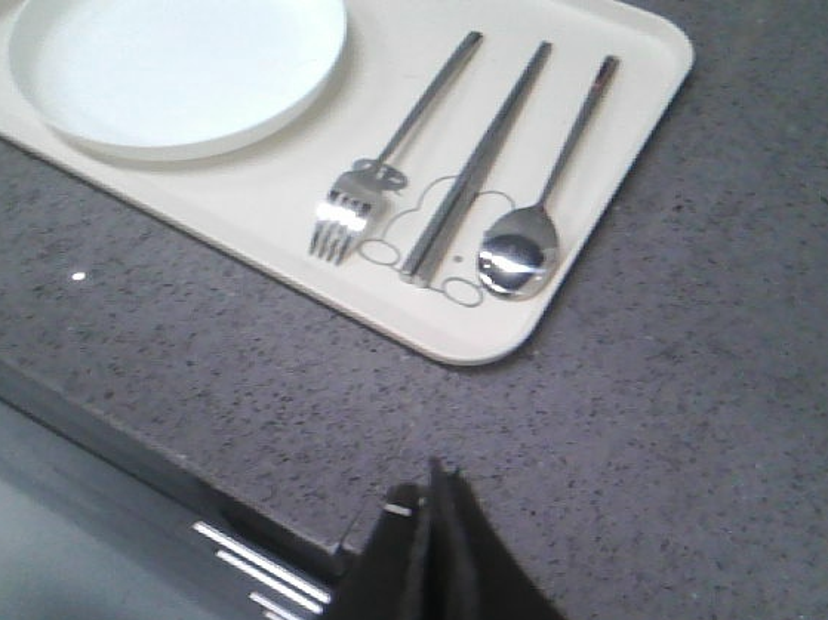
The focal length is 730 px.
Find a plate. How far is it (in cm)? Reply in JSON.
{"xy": [142, 80], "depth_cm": 41.2}
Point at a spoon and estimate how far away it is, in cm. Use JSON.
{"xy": [517, 258], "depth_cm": 35.1}
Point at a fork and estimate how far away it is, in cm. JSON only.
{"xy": [356, 199], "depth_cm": 36.3}
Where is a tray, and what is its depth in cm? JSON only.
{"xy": [248, 200], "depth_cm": 37.1}
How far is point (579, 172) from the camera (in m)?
0.386
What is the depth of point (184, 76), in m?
0.414
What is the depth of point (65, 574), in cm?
109.9
